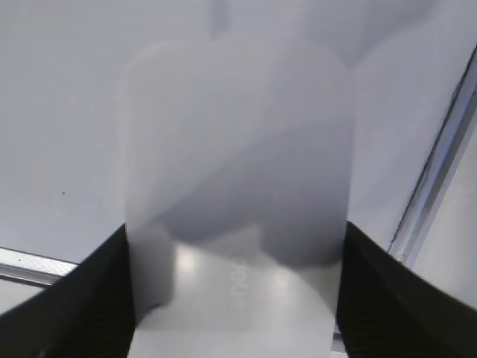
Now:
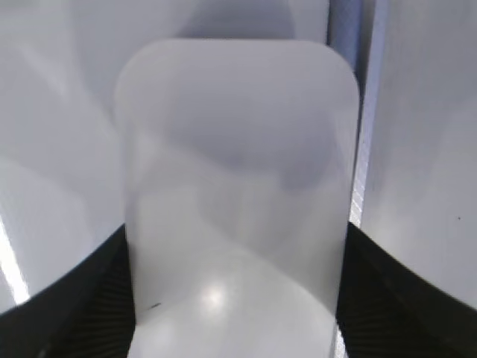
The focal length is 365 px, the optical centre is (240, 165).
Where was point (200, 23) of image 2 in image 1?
out of view
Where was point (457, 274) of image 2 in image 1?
out of view
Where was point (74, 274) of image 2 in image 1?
on the gripper
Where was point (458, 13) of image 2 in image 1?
out of view
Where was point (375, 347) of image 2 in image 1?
on the gripper
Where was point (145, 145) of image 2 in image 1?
out of view
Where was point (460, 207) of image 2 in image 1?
out of view
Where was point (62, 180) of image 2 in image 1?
out of view
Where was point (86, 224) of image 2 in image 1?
out of view
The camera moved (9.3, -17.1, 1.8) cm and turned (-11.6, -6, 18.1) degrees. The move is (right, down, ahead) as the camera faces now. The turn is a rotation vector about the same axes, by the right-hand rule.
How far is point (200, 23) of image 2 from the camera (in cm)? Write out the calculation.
In image 1: out of view, so can't triangulate
Depth ~ 12.0 cm
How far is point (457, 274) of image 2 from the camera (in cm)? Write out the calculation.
In image 1: out of view, so can't triangulate
Depth ~ 18.9 cm
